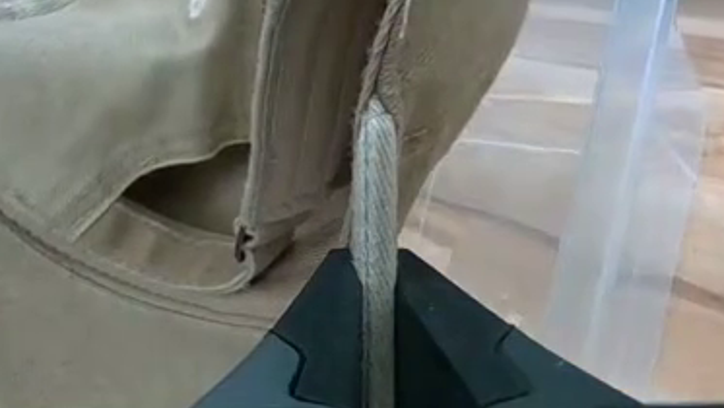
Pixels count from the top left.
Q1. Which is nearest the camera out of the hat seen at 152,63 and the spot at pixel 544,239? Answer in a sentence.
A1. Of the hat seen at 152,63 and the spot at pixel 544,239, the one in front from the camera's view is the hat seen at 152,63.

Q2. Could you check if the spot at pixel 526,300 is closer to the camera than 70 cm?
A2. Yes

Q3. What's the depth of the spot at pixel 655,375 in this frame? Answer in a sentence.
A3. The depth of the spot at pixel 655,375 is 26.3 cm.

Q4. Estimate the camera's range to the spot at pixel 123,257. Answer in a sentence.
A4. From the lens, the spot at pixel 123,257 is about 17.8 cm away.

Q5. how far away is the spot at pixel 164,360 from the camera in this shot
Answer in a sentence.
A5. From the lens, the spot at pixel 164,360 is about 17.2 cm away.

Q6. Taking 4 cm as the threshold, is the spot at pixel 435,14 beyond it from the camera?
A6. Yes

